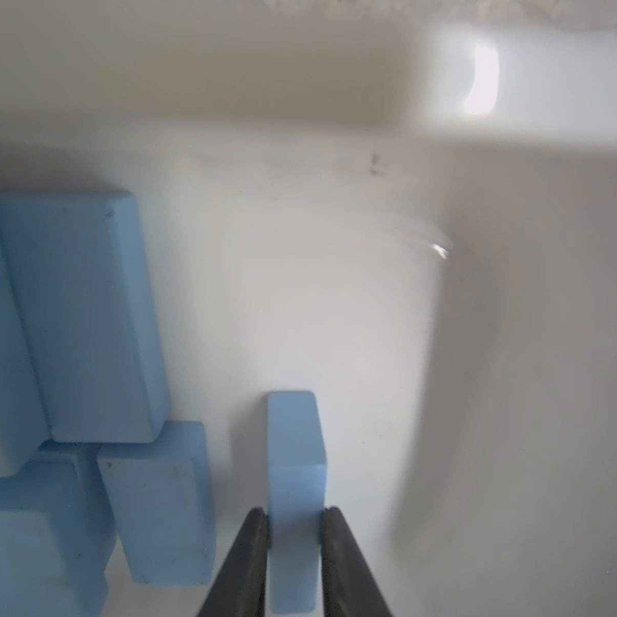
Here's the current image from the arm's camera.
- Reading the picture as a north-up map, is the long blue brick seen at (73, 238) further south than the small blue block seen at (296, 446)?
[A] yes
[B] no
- [B]
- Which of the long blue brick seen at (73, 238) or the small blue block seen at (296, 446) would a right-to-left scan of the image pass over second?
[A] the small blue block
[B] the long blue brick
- [B]
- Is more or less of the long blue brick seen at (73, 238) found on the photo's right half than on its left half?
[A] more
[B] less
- [B]
